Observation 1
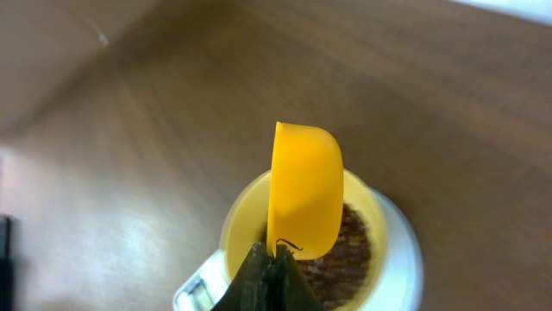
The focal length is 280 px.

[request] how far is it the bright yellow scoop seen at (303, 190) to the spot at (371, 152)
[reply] It's about 21.1 cm.
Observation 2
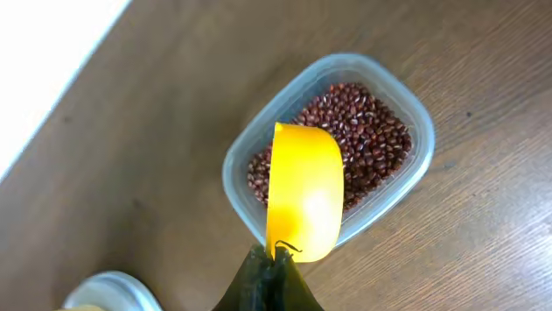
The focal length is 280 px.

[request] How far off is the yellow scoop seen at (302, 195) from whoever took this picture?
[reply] Close to 10.6 cm.
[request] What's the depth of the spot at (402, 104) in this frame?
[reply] I'd say 20.2 cm.
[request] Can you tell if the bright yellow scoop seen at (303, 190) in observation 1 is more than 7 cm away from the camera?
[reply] yes
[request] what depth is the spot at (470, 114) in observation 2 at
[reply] It's about 25.0 cm away.
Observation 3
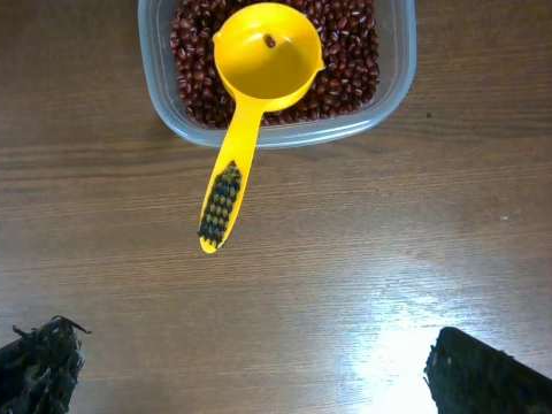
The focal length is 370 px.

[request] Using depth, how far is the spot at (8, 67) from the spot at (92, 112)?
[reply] Straight line: 7.5 cm.
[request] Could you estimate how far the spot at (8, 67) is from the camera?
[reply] I'd estimate 28.5 cm.
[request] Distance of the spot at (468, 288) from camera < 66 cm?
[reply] yes
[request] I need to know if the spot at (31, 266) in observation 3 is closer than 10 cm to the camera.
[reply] no
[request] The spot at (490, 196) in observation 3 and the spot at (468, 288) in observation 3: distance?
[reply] I'd say 8.0 cm.
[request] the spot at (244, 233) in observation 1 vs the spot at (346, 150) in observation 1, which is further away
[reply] The spot at (346, 150) in observation 1.
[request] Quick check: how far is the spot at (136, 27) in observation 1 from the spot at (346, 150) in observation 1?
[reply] I'd say 68.6 cm.
